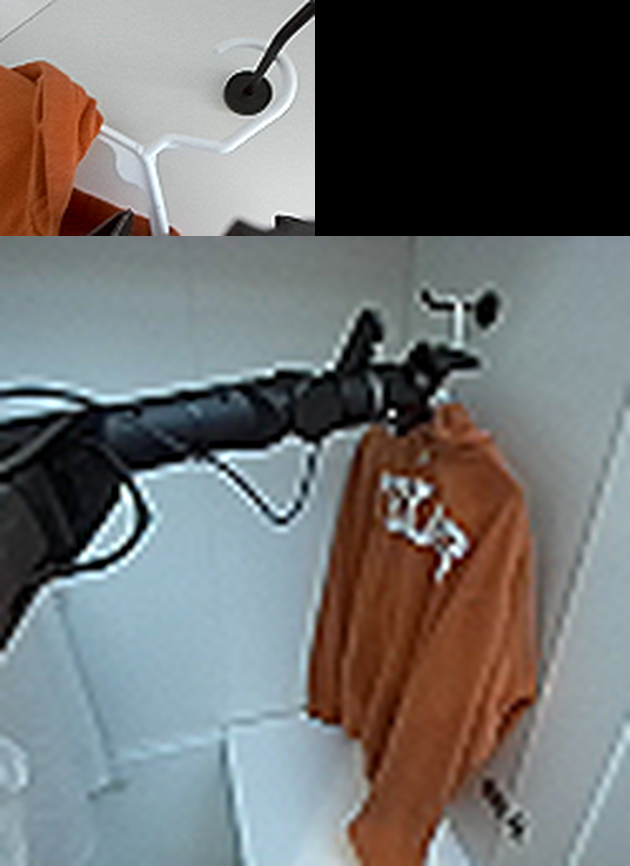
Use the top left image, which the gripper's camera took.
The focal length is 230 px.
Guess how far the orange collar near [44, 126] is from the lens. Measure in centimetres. 14.1 cm
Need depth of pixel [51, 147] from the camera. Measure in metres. 0.138 m
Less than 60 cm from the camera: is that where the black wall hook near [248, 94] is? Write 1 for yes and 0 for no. 1
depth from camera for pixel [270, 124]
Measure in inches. 9.4 in
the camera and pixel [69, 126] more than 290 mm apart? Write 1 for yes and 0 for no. 0
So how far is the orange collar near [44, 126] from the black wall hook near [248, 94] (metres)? 0.197 m
